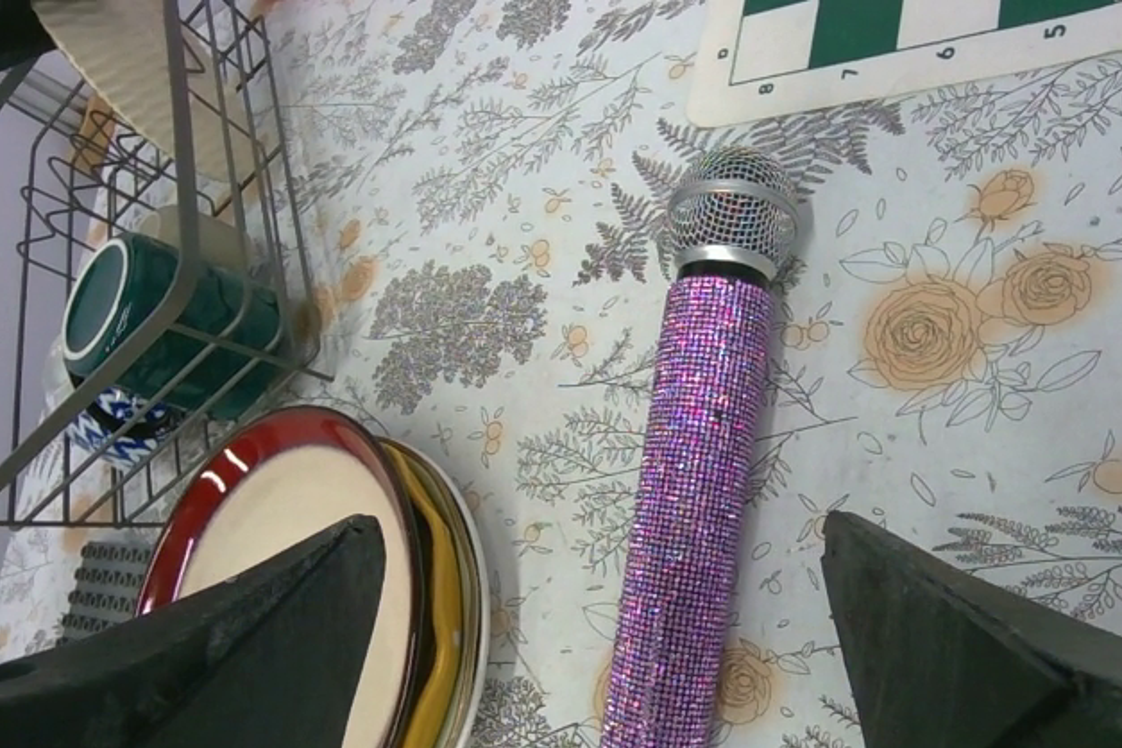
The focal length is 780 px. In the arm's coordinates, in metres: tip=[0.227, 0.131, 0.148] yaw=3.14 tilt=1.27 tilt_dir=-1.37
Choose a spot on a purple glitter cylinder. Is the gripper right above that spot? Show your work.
Purple glitter cylinder: pixel (716, 330)
Spot straight below the gripper: (835, 607)
Gap right in the picture ≈ -0.020 m
Gap up in the picture ≈ 0.094 m
Picture right, in the arm's axes = (cos(yaw), sin(yaw)) = (cos(3.14), sin(3.14)) = (-1.000, 0.002)
Picture up, in the arm's axes = (-sin(yaw), cos(yaw)) = (-0.002, -1.000)
Move = gap right * picture right + gap up * picture up = -0.020 * (-1.000, 0.002) + 0.094 * (-0.002, -1.000) = (0.020, -0.094) m
Goal = tip + move = (0.227, 0.131) + (0.020, -0.094) = (0.247, 0.037) m
Length of the move = sqrt(0.020^2 + (-0.094)^2) = 0.096 m
Lined up (within 0.02 m)? 0.096 >= 0.02, so no
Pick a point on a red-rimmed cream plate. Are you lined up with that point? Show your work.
Red-rimmed cream plate: pixel (299, 473)
Spot straight below the gripper: (835, 607)
Gap right in the picture ≈ -0.229 m
Gap up in the picture ≈ 0.073 m
Picture right, in the arm's axes = (cos(yaw), sin(yaw)) = (cos(3.14), sin(3.14)) = (-1.000, 0.002)
Picture up, in the arm's axes = (-sin(yaw), cos(yaw)) = (-0.002, -1.000)
Move = gap right * picture right + gap up * picture up = -0.229 * (-1.000, 0.002) + 0.073 * (-0.002, -1.000) = (0.229, -0.073) m
Goal = tip + move = (0.227, 0.131) + (0.229, -0.073) = (0.456, 0.058) m
Length of the move = sqrt(0.229^2 + (-0.073)^2) = 0.240 m
Lined up (within 0.02 m)? 0.240 >= 0.02, so no
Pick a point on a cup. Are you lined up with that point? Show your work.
Cup: pixel (126, 278)
Spot straight below the gripper: (835, 607)
Gap right in the picture ≈ -0.308 m
Gap up in the picture ≈ 0.174 m
Picture right, in the arm's axes = (cos(yaw), sin(yaw)) = (cos(3.14), sin(3.14)) = (-1.000, 0.002)
Picture up, in the arm's axes = (-sin(yaw), cos(yaw)) = (-0.002, -1.000)
Move = gap right * picture right + gap up * picture up = -0.308 * (-1.000, 0.002) + 0.174 * (-0.002, -1.000) = (0.308, -0.175) m
Goal = tip + move = (0.227, 0.131) + (0.308, -0.175) = (0.535, -0.044) m
Length of the move = sqrt(0.308^2 + (-0.175)^2) = 0.354 m
Lined up (within 0.02 m)? 0.354 >= 0.02, so no
